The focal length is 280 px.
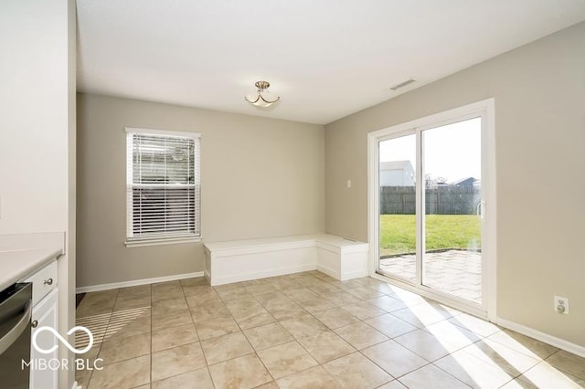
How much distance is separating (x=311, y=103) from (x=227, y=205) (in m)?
2.00

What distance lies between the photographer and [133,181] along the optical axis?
3.75 meters

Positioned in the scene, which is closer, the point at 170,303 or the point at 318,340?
the point at 318,340

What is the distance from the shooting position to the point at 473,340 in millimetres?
2328

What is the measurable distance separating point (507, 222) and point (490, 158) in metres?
0.62

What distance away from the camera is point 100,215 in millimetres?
3570

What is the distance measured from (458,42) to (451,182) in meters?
1.43

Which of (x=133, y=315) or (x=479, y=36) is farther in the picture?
(x=133, y=315)

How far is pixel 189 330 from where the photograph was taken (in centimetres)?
254

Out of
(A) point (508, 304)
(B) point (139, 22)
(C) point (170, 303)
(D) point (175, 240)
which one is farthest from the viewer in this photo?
(D) point (175, 240)

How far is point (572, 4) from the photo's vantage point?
1.92 meters

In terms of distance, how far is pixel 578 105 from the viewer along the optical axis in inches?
83.0

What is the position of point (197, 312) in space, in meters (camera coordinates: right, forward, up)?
(-1.00, 2.91, -1.25)

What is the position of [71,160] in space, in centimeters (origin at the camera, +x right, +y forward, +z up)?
(-132, 165, 20)

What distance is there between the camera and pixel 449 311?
9.50 ft

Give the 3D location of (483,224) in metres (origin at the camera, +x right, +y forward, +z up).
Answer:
(1.89, 2.71, -0.29)

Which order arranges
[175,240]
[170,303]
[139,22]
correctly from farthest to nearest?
[175,240], [170,303], [139,22]

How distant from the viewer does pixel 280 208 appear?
4766mm

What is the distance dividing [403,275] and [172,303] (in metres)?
2.94

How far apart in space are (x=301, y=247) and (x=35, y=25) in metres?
3.72

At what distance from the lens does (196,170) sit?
13.5ft

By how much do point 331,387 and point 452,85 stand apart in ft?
10.1

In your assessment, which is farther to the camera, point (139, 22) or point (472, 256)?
point (472, 256)
